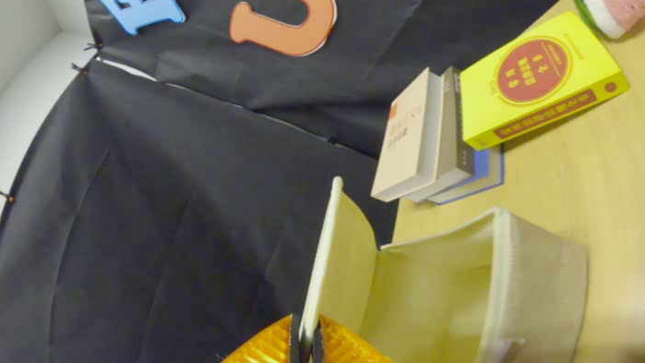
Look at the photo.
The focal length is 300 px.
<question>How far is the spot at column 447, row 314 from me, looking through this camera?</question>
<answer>~329 millimetres</answer>
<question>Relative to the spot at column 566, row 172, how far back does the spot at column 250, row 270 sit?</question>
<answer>~738 millimetres</answer>
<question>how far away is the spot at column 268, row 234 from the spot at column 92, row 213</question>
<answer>~704 millimetres</answer>
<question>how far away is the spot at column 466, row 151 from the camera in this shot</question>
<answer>~437 millimetres</answer>
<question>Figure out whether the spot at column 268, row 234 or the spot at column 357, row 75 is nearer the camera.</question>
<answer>The spot at column 357, row 75</answer>
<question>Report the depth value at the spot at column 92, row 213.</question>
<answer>~875 millimetres</answer>
